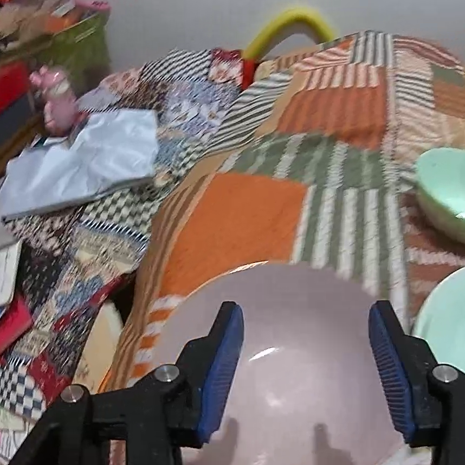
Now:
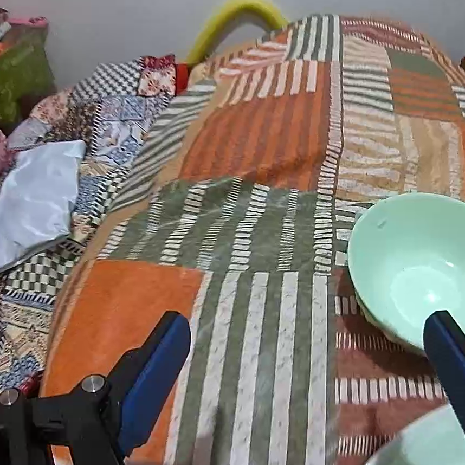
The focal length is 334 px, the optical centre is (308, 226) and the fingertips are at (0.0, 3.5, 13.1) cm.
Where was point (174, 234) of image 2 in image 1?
[280, 163]
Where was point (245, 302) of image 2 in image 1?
[341, 203]
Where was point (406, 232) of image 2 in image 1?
[448, 173]
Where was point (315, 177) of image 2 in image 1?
[380, 143]
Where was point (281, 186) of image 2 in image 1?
[356, 145]
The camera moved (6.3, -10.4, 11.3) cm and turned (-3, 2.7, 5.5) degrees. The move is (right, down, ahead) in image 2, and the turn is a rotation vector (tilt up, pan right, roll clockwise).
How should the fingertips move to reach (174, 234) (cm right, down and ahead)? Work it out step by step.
Match in image 1: (280, 163)
Lens distortion: small
Without the rotation = (280, 163) rotated by (3, -2.7, -5.5) degrees = (257, 148)
Parallax in y = 148 − 234 = -86 px
Pixels from centre = 148 − 226 = -78 px
Depth = (focal length × move down − pixels from centre × move ahead) / parallax = (334 × (-10.4) − (-78) × 11.3) / (-86) = (-3473.6 − (-881.4)) / (-86) = -2592.2 / (-86) = 30.1 cm
Right of the camera ≈ -12.8 cm
Down from the camera ≈ 0.8 cm
From the fingertips = (right, down, depth) − fingertips = (-12.8, 0.8, 30.1) − (0.0, 3.5, 13.1) = (-12.8, -2.7, 17.0) cm
Would the fingertips close on that exact spot? no
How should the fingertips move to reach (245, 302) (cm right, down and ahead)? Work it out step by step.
Match in image 1: (341, 203)
Lens distortion: small
Without the rotation = (341, 203) rotated by (3, -2.7, -5.5) degrees = (322, 183)
Parallax in y = 183 − 302 = -119 px
Pixels from centre = 183 − 226 = -43 px
Depth = (focal length × move down − pixels from centre × move ahead) / parallax = (334 × (-10.4) − (-43) × 11.3) / (-119) = (-3473.6 − (-485.9)) / (-119) = -2987.7 / (-119) = 25.1 cm
Right of the camera ≈ -4.9 cm
Down from the camera ≈ 5.9 cm
From the fingertips = (right, down, depth) − fingertips = (-4.9, 5.9, 25.1) − (0.0, 3.5, 13.1) = (-4.9, 2.4, 12.0) cm
Would the fingertips close on that exact spot? no
